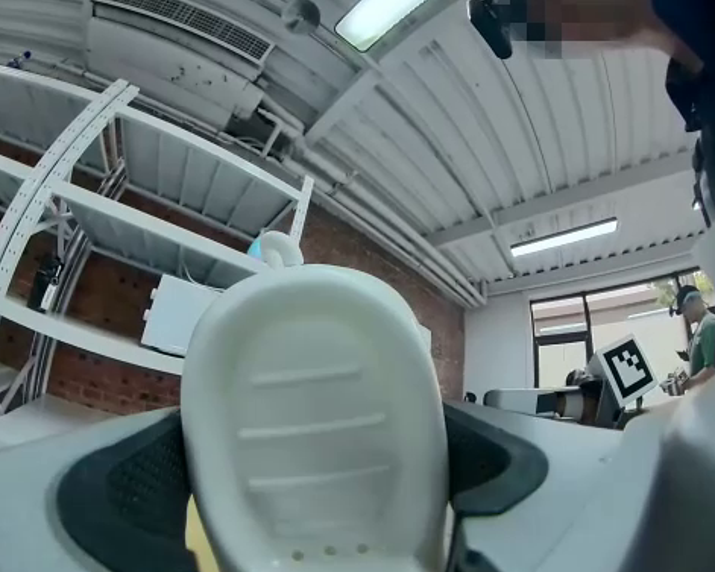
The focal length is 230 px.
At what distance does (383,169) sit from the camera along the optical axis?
2.003 meters

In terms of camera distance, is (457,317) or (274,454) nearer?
(274,454)

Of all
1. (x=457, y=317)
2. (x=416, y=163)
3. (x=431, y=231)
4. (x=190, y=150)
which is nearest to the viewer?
(x=190, y=150)

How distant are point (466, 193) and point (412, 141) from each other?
0.812 m

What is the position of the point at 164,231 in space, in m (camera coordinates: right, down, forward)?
(-0.605, -0.184, 0.561)

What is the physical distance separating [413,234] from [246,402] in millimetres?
2324

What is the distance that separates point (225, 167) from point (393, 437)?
3.621ft

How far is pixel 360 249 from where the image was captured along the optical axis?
228.4cm

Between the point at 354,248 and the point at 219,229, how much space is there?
4.210ft

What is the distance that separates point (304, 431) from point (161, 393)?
138.3cm

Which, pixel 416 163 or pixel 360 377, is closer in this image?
pixel 360 377

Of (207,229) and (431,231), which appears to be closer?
(207,229)

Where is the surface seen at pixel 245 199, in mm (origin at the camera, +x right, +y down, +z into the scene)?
(-558, -451, 1033)

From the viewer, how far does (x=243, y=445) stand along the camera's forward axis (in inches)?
2.74

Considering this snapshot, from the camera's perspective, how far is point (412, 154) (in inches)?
71.79

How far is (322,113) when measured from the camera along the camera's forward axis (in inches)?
55.29

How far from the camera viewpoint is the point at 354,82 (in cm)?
115.6

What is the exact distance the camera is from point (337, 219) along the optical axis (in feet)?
7.027

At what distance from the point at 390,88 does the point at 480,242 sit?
2225 mm

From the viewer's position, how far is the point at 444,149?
67.30 inches

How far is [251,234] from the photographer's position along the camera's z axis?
4.472 ft

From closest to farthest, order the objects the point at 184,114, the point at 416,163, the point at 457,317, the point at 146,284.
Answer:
the point at 146,284
the point at 184,114
the point at 416,163
the point at 457,317

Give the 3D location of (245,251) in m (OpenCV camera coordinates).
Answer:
(-0.722, -0.235, 1.359)
